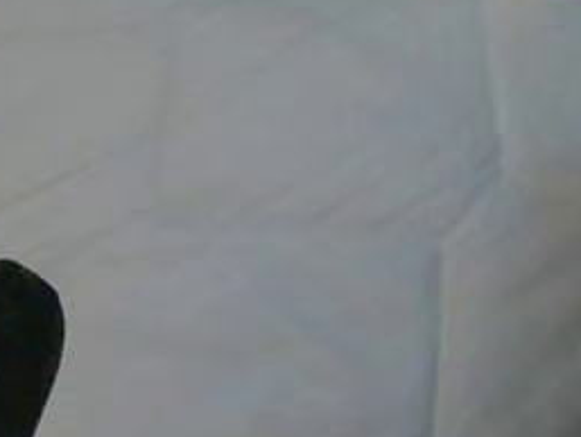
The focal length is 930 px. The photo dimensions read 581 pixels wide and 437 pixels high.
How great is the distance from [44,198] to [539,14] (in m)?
0.20

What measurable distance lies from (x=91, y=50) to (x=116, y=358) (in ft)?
0.44

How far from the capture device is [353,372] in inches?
11.06

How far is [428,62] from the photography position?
0.34m

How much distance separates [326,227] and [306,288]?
0.02 m

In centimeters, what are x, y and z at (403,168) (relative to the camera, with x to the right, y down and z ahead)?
(3.8, -1.7, 31.5)

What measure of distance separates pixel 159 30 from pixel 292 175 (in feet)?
0.29

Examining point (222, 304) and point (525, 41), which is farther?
point (525, 41)

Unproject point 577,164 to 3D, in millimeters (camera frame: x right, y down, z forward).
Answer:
(100, -19, 326)

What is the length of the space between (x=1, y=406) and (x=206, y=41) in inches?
10.99

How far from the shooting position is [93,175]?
0.32m

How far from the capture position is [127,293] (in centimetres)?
28.8

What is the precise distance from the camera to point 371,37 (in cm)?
34.8

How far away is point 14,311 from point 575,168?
0.27m

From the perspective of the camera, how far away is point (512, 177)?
12.52 inches

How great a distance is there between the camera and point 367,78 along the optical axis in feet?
1.10

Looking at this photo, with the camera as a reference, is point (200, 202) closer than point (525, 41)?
Yes

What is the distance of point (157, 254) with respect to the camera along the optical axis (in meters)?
0.29

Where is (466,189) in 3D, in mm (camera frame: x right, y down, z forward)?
(59, -10, 313)

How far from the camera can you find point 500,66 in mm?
340
